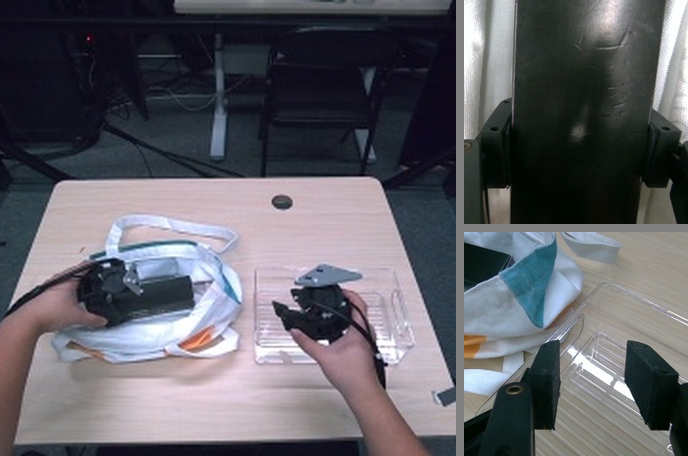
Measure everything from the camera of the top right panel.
**Question:** From where this photo was taken, how far away is the black box at (584, 112)?
(A) 0.168 metres
(B) 0.070 metres
(C) 0.109 metres
(D) 0.261 metres
**Answer:** B

**Question:** How far back is point (657, 80) relative to point (631, 78), as seen by the camera?
(A) 0.092 metres
(B) 0.044 metres
(C) 0.021 metres
(D) 0.010 metres
**Answer:** C

**Question:** What is the depth separation between point (605, 48) and point (471, 100), the farther of the two?
(A) 0.035 metres
(B) 0.018 metres
**Answer:** A

**Question:** Give me the range from the camera to point (528, 188).
(A) 0.015 metres
(B) 0.033 metres
(C) 0.073 metres
**Answer:** C

**Question:** I want to know how far point (642, 157) is from the camera.
(A) 0.076 metres
(B) 0.046 metres
**Answer:** A

**Question:** Depth to point (485, 105), please.
(A) 0.223 metres
(B) 0.073 metres
(C) 0.128 metres
**Answer:** C

**Question:** So how far is point (605, 48) from the black box at (584, 112)?
(A) 0.048 metres
(B) 0.220 metres
(C) 0.102 metres
(D) 0.022 metres
**Answer:** D

**Question:** What is the distance between point (528, 188) and point (631, 78), measured point to point?
(A) 0.054 metres
(B) 0.028 metres
(C) 0.015 metres
(D) 0.008 metres
**Answer:** A

